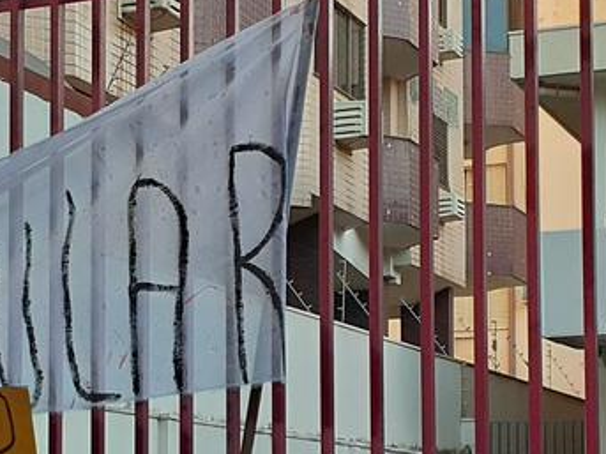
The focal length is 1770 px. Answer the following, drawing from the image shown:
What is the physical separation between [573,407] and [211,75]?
24.9 metres

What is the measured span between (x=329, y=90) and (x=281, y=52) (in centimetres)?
22

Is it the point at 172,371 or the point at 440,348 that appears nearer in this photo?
the point at 172,371

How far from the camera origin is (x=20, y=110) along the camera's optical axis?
4.82m

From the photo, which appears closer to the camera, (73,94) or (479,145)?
(479,145)

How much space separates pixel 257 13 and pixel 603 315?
7020mm

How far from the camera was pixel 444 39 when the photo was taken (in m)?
20.7

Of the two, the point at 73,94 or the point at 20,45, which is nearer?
the point at 20,45

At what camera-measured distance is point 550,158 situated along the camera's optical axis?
1309 inches

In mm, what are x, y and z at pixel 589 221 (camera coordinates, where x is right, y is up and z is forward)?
(649, 9, 4143)

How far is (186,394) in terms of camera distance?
432cm

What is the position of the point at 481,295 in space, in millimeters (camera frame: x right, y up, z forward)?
(409, -161, 4156)

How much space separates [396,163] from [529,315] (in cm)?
1686

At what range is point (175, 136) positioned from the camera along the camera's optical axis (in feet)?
14.1

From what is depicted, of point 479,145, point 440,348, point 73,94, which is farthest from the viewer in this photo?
point 440,348

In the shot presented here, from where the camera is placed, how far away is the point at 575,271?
19.3 m

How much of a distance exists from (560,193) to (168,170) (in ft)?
96.7

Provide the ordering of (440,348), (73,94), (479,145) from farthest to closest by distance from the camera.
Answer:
1. (440,348)
2. (73,94)
3. (479,145)

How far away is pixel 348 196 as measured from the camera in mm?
21094

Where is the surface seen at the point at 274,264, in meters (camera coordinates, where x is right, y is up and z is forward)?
(-0.07, -0.09, 4.22)

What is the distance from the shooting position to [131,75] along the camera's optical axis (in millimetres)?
13406

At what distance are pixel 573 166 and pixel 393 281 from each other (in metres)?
9.60

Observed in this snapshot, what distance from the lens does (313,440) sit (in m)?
16.8
